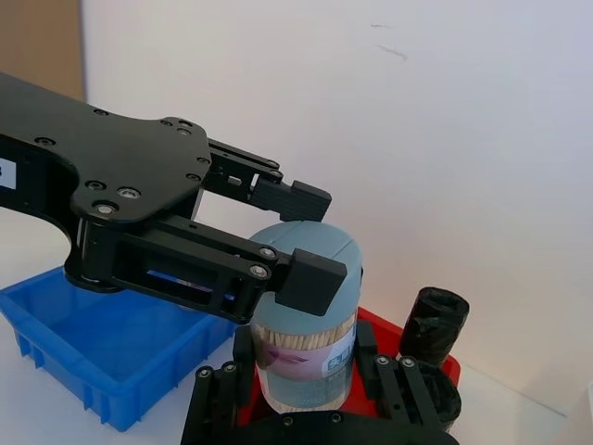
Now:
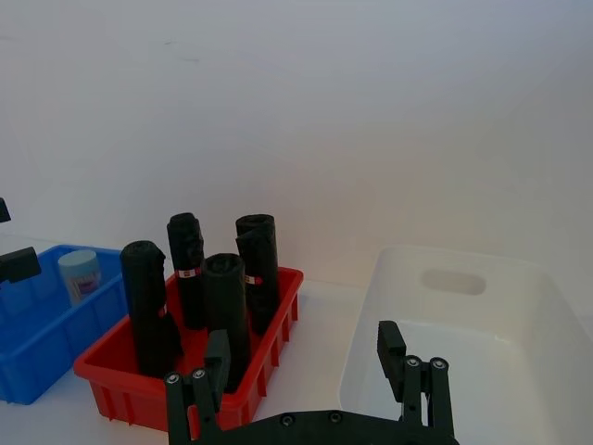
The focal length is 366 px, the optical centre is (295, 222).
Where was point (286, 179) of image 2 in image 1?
[462, 233]
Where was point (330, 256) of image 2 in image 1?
[477, 336]
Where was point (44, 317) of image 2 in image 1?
[144, 302]
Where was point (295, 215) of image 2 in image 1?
[452, 276]
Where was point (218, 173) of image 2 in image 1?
[374, 196]
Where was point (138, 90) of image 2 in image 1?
[313, 72]
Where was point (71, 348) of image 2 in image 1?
[176, 371]
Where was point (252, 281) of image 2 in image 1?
hidden
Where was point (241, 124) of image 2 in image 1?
[430, 151]
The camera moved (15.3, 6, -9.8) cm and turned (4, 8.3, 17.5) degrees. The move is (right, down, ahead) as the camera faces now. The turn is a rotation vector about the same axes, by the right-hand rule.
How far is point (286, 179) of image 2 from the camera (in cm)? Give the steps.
In image 1: (462, 233)
Lens distortion: small
With the camera's turn undone = (462, 233) rotated by (-4, -8.3, -17.5) degrees = (402, 217)
Disparity in x = 402 − 286 = 116 px
Pixels from centre = 402 − 295 = 107 px
Depth = (focal length × move right − pixels from centre × move ahead) ÷ disparity = (366 × 15.3 − 107 × (-9.8)) ÷ 116 = (5599.8 − (-1048.6)) ÷ 116 = 6648.4 ÷ 116 = 57.3 cm
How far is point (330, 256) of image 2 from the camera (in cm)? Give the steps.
In image 1: (477, 336)
Lens distortion: small
With the camera's turn undone = (477, 336) rotated by (-4, -8.3, -17.5) degrees = (446, 306)
Disparity in x = 446 − 330 = 116 px
Pixels from centre = 446 − 295 = 151 px
Depth = (focal length × move right − pixels from centre × move ahead) ÷ disparity = (366 × 15.3 − 151 × (-9.8)) ÷ 116 = (5599.8 − (-1479.8)) ÷ 116 = 7079.6 ÷ 116 = 61.0 cm
